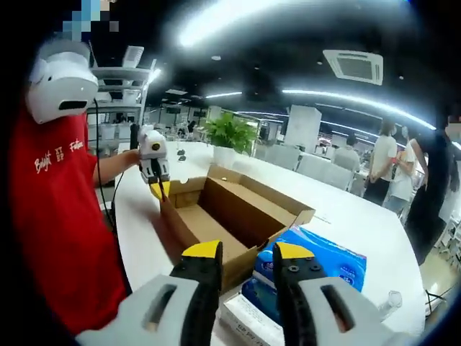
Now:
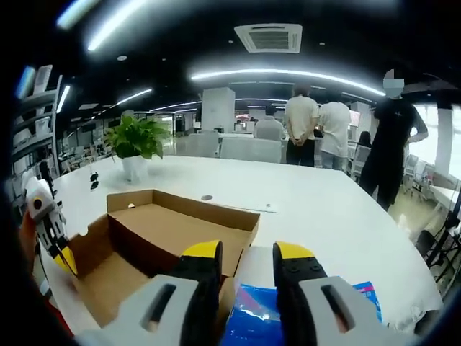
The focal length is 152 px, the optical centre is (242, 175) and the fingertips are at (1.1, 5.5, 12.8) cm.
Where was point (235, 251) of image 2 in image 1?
[287, 223]
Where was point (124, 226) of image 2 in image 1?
[222, 187]
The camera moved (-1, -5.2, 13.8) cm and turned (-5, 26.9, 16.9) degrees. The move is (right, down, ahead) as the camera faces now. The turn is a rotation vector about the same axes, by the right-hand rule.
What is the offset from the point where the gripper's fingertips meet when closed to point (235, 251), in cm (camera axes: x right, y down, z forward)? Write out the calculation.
Same point in image 1: (287, 223)
Lens distortion: too large to triangulate
Estimated depth ≈ 21.1 cm
Right of the camera ≈ -1.0 cm
Down from the camera ≈ 11.6 cm
From the fingertips = (right, down, depth) − fingertips = (-1.0, 11.6, 21.1) − (1.1, 5.5, 12.8) = (-2.1, 6.1, 8.3) cm
Would the fingertips close on that exact spot? no
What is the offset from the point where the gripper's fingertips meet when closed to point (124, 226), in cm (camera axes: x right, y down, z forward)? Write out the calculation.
Same point in image 1: (222, 187)
Lens distortion: too large to triangulate
Estimated depth ≈ 19.8 cm
Right of the camera ≈ -21.1 cm
Down from the camera ≈ 9.2 cm
From the fingertips = (right, down, depth) − fingertips = (-21.1, 9.2, 19.8) − (1.1, 5.5, 12.8) = (-22.2, 3.7, 7.0) cm
Would the fingertips close on that exact spot? no
